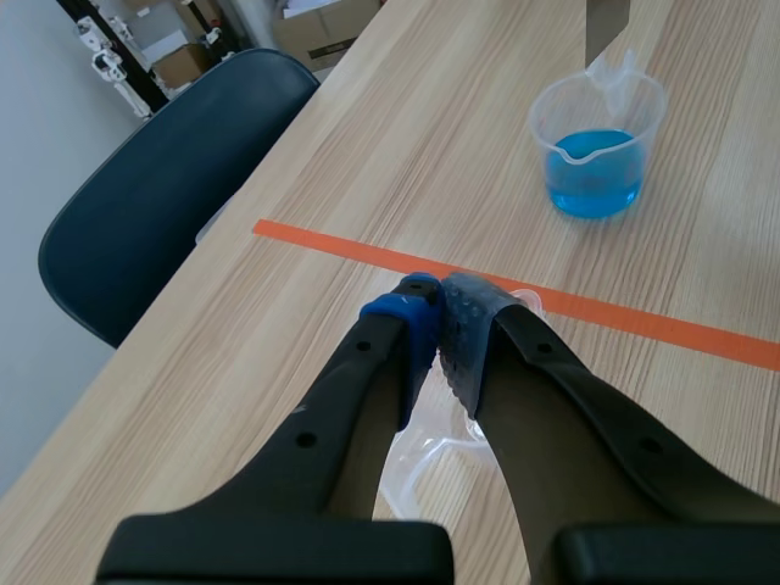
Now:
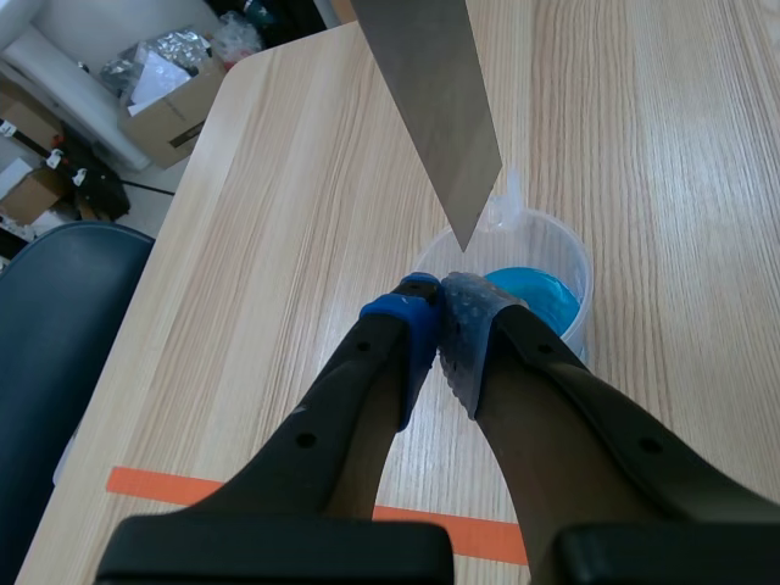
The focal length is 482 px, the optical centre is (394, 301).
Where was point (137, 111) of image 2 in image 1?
[290, 15]
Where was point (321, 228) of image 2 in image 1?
[460, 96]
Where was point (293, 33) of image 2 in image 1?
out of view
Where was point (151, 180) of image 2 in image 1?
hidden
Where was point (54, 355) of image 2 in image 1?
[227, 142]
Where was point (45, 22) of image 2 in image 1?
out of view
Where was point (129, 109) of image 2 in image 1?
[284, 11]
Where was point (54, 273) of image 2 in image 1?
[245, 82]
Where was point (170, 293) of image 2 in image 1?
[327, 119]
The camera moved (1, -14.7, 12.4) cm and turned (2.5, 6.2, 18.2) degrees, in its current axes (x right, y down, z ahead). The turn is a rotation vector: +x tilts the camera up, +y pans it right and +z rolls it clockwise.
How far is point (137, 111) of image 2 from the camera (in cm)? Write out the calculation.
Match in image 1: (290, 15)
Lens distortion: small
Without the rotation = (290, 15) rotated by (-2.5, -6.2, -18.2) degrees = (154, 87)
Disparity in y = 87 − 111 = -24 px
Pixels from centre = 87 − 301 = -214 px
Depth = (focal length × move down − pixels from centre × move ahead) / disparity = (482 × (-14.7) − (-214) × 12.4) / (-24) = (-7085.4 − (-2653.6)) / (-24) = -4431.8 / (-24) = 184.7 cm
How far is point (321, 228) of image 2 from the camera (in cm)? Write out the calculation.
Match in image 1: (460, 96)
Lens distortion: small
Without the rotation = (460, 96) rotated by (-2.5, -6.2, -18.2) degrees = (345, 118)
Disparity in y = 118 − 228 = -110 px
Pixels from centre = 118 − 301 = -183 px
Depth = (focal length × move down − pixels from centre × move ahead) / disparity = (482 × (-14.7) − (-183) × 12.4) / (-110) = (-7085.4 − (-2269.2)) / (-110) = -4816.2 / (-110) = 43.8 cm
